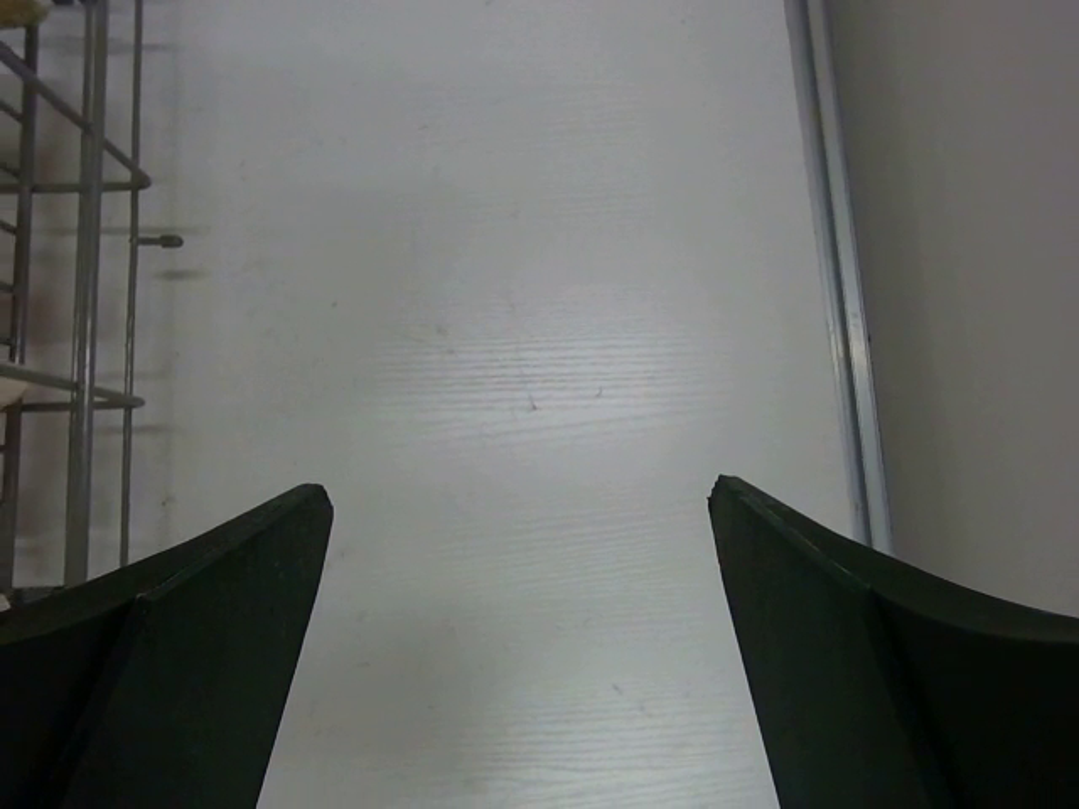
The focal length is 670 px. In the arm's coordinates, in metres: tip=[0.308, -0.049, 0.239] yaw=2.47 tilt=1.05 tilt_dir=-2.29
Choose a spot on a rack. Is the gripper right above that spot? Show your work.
Rack: at (85, 396)
Going straight down, the gripper lands at: (502, 516)
Gap right in the image ≈ -0.175 m
Gap up in the image ≈ 0.048 m
Image right, in the arm's axes = (cos(yaw), sin(yaw)) = (cos(2.47), sin(2.47)) = (-0.783, 0.622)
Image up, in the arm's axes = (-sin(yaw), cos(yaw)) = (-0.622, -0.783)
Move = gap right · image right + gap up · image up = -0.175 · (-0.783, 0.622) + 0.048 · (-0.622, -0.783) = (0.107, -0.146) m
Goal = tip + move = (0.308, -0.049) + (0.107, -0.146) = (0.415, -0.195) m
Distance to move = √(0.107² + (-0.146)²) = 0.181 m
Lined up (within 0.02 m)? 0.181 ≥ 0.02, so no
